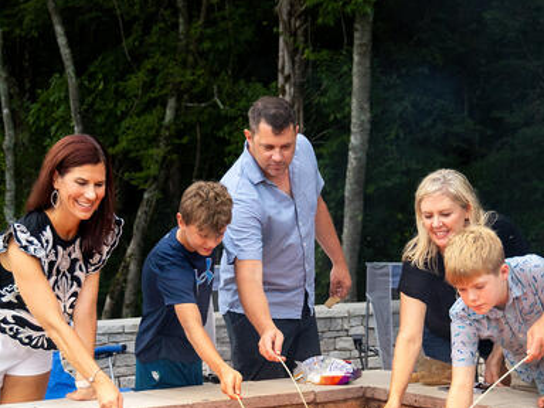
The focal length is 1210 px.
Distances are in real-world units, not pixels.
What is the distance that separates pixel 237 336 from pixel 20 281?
1366 mm

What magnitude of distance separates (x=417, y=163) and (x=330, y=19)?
2.59 metres

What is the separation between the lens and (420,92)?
53.6ft

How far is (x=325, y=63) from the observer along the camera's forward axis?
15746 millimetres

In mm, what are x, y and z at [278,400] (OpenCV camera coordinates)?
(25, 779, 4797)

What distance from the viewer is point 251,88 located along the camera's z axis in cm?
1701

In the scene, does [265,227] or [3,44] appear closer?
[265,227]

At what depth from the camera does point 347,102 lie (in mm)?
15496

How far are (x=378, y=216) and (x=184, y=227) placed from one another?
38.0ft

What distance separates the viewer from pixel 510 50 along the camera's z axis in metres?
17.1

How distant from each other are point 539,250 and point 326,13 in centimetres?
445

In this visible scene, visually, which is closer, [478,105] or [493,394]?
[493,394]

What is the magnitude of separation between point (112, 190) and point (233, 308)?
1.12 m

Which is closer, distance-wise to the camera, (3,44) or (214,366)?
(214,366)

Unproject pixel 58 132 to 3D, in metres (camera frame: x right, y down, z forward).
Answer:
(-3.25, -1.09, 18.81)

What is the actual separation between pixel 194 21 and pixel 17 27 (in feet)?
11.2

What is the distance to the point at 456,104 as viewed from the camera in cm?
1704

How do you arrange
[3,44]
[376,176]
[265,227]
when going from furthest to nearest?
[3,44]
[376,176]
[265,227]

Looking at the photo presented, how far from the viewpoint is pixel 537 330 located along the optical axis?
13.4 feet

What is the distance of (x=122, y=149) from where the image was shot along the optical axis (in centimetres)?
1781

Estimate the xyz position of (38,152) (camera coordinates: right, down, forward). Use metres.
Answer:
(-3.88, -0.86, 20.59)

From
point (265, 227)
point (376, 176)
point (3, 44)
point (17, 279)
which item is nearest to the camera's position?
point (17, 279)

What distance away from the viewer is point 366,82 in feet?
45.0
